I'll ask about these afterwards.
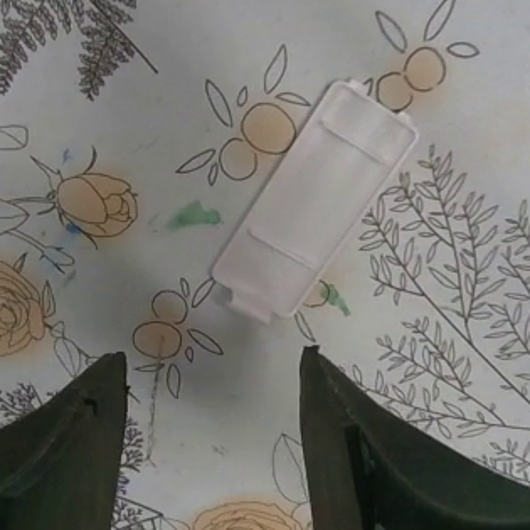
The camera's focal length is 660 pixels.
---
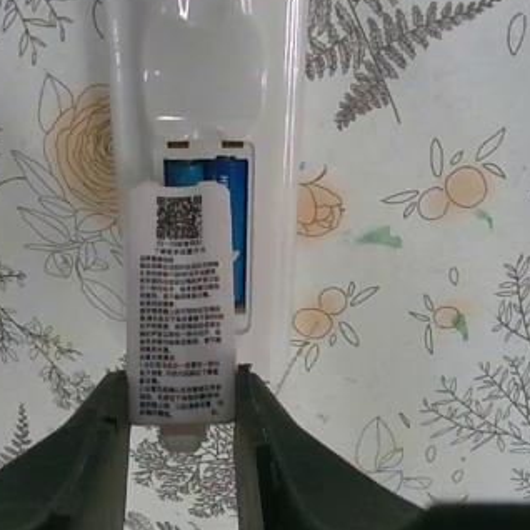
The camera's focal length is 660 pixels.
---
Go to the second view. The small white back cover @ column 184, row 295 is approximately 2.3 centimetres in width.
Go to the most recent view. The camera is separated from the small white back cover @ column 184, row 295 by 14.4 centimetres.
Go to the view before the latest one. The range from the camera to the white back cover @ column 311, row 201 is 15.7 centimetres.
